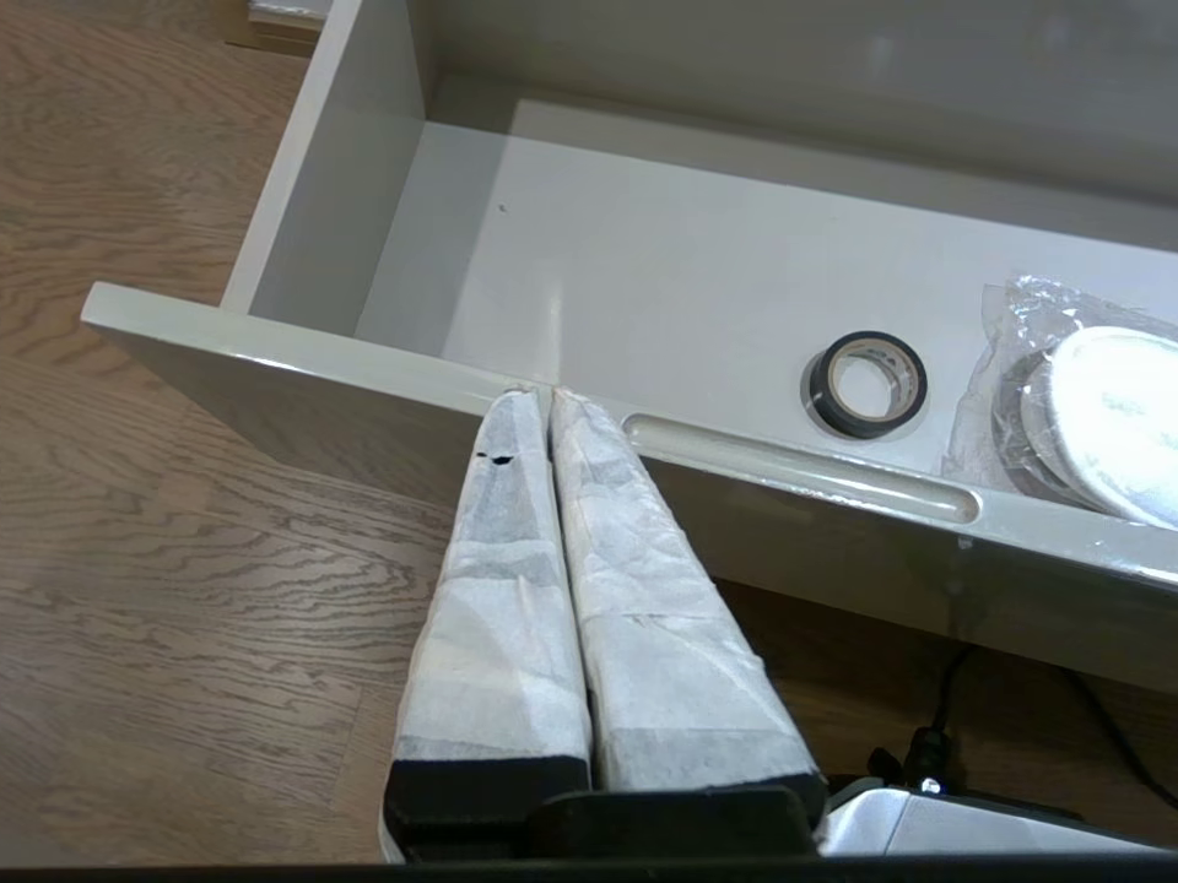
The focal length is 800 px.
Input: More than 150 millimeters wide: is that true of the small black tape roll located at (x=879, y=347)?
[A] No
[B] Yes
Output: A
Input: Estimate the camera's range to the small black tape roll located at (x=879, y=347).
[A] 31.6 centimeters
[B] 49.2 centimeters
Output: B
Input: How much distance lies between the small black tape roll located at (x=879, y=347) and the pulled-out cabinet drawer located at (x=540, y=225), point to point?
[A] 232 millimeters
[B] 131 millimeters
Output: A
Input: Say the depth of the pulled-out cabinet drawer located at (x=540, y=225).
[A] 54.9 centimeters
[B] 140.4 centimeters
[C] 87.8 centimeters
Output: A
